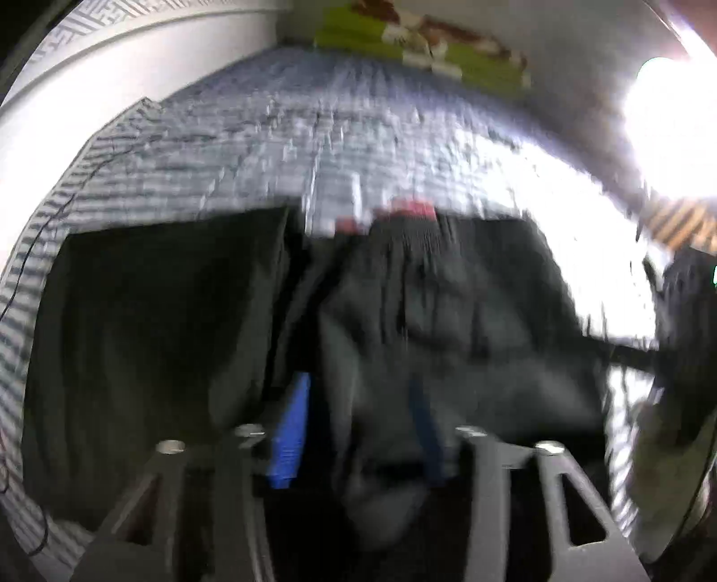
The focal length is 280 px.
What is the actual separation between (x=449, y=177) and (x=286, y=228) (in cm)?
21.6

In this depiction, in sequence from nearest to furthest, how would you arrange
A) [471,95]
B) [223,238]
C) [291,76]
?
1. [223,238]
2. [291,76]
3. [471,95]

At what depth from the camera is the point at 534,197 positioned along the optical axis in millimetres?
316

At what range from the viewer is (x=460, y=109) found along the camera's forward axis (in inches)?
18.70

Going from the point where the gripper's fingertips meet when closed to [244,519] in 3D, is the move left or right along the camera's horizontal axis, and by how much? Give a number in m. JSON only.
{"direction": "left", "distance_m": 0.023}

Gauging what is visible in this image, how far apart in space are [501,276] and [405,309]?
8.7 centimetres

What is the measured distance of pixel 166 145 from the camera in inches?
10.01

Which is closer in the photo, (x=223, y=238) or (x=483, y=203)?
(x=223, y=238)

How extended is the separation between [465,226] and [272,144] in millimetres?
231

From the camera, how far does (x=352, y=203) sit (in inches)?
9.21

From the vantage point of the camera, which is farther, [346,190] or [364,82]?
[364,82]

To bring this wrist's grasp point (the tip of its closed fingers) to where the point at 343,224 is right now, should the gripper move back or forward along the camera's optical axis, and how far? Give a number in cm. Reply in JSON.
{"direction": "forward", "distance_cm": 8.7}

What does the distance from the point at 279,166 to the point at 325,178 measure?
0.05 metres

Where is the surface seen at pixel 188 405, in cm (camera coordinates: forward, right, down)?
(11.0, -8.4, 5.0)

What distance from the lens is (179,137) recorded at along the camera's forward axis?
0.27 m

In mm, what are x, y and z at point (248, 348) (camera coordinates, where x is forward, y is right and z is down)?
(131, -56, 22)

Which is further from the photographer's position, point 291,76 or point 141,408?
point 291,76

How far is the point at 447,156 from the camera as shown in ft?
1.04

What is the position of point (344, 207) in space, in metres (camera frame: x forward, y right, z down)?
(0.230, -0.012, -0.084)

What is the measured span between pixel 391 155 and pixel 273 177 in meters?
0.14

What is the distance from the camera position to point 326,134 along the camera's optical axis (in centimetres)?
29.6

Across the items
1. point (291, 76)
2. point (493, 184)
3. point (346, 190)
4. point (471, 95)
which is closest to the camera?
point (346, 190)

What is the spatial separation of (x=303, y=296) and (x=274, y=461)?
4.25 inches

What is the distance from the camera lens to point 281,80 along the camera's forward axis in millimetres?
425

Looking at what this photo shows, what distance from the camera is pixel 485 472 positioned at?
55mm

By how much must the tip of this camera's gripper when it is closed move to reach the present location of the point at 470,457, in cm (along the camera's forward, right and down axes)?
(-6.8, 3.0, 0.7)

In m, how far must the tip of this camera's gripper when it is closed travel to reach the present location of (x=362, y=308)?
0.04
